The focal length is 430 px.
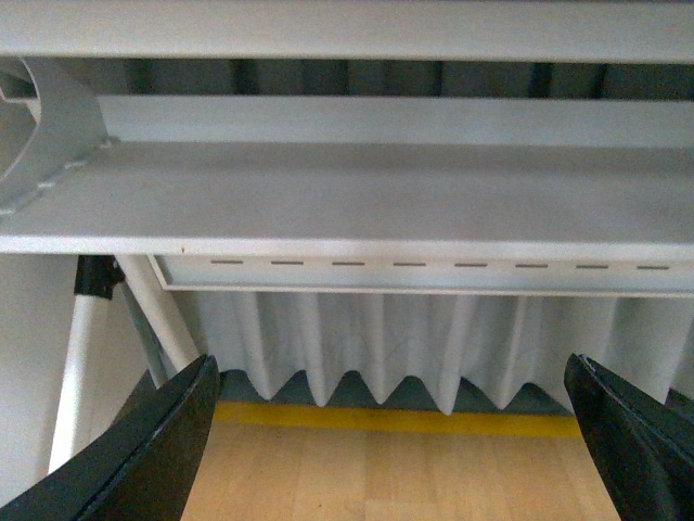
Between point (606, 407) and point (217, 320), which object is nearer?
point (606, 407)

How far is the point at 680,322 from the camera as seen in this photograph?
73.0 centimetres

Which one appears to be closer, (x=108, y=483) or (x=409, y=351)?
(x=108, y=483)

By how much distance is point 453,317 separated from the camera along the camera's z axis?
789 mm

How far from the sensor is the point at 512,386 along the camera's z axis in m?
0.739

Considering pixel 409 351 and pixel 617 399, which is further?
pixel 409 351

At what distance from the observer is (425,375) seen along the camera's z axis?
2.503 feet

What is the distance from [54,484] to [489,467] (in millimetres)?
791

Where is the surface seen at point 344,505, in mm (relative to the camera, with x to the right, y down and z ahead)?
(-4, 379, 685)

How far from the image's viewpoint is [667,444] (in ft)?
0.231

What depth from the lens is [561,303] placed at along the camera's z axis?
0.793 meters

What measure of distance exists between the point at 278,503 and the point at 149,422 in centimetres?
70.4

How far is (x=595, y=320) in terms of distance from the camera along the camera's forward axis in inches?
30.04

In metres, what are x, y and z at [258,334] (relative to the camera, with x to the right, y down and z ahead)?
(-0.158, 0.122, 0.778)

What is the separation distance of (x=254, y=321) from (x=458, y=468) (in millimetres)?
435

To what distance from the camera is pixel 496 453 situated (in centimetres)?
74.4

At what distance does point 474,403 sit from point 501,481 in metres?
0.130

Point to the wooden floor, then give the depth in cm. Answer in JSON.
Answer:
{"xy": [380, 478], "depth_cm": 72.7}
